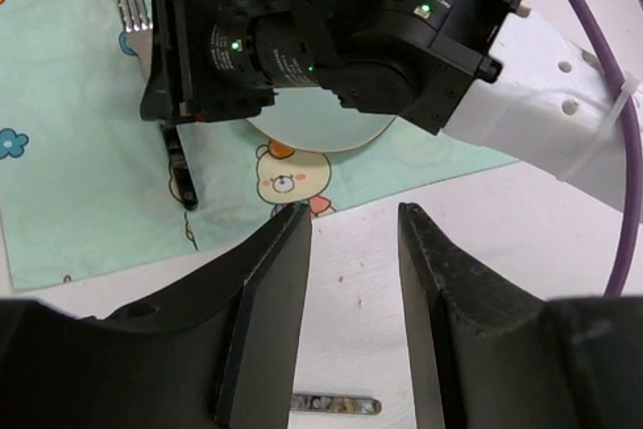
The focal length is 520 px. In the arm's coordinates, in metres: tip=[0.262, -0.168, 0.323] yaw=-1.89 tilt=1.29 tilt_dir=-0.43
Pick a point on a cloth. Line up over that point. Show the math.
Cloth: at (87, 207)
Going straight down, the gripper lands at: (224, 308)
Offset right in the picture ≈ -0.114 m
Offset up in the picture ≈ 0.073 m
Picture right, in the arm's axes = (cos(yaw), sin(yaw)) = (cos(-1.89), sin(-1.89)) = (-0.314, -0.949)
Picture up, in the arm's axes = (-sin(yaw), cos(yaw)) = (0.949, -0.314)
Move = offset right · picture right + offset up · picture up = -0.114 · (-0.314, -0.949) + 0.073 · (0.949, -0.314) = (0.105, 0.085) m
Target = tip + move = (0.262, -0.168) + (0.105, 0.085) = (0.367, -0.083) m
Length of the move = √(0.105² + 0.085²) = 0.135 m
Lined up to begin with (within 0.02 m)? 0.135 ≥ 0.02, so no
